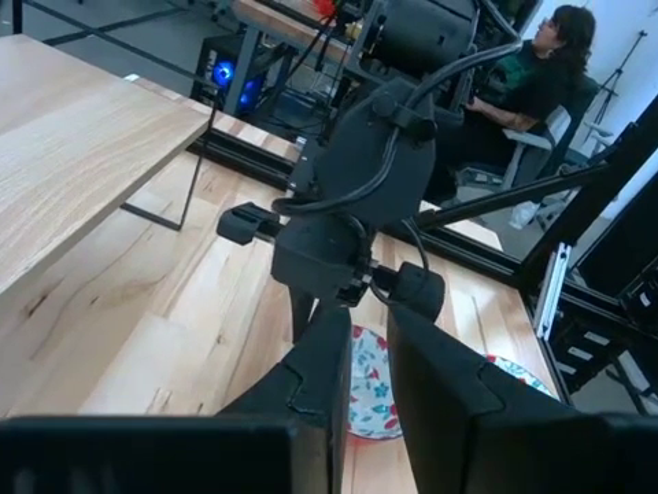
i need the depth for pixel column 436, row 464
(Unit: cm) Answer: Estimated at 7.3 cm.
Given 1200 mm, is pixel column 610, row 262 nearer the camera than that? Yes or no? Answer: No
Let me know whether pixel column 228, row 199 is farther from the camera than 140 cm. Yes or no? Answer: No
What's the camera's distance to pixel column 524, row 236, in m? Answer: Approximately 3.070 m.
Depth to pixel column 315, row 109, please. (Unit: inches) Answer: Around 117.5 in.
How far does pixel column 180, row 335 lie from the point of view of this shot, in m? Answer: Close to 0.412 m.
